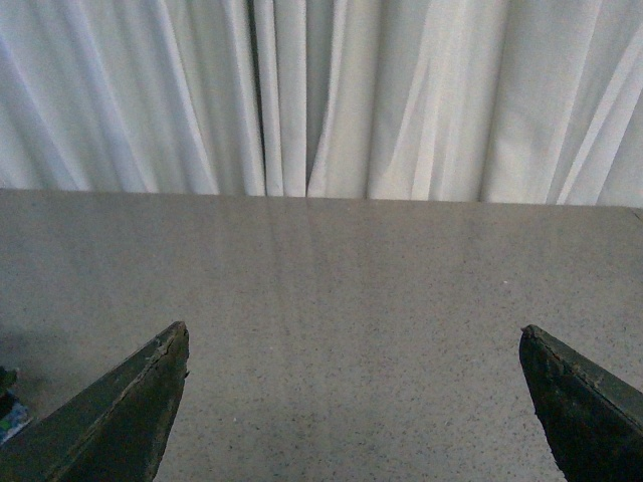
real distance the white curtain at <322, 89> to the spot at <249, 64>	11.1 cm
estimated depth of the white curtain at <322, 89>	58.6 cm
far object the spot at <60, 396> vs the spot at <394, 21>	The spot at <394, 21>
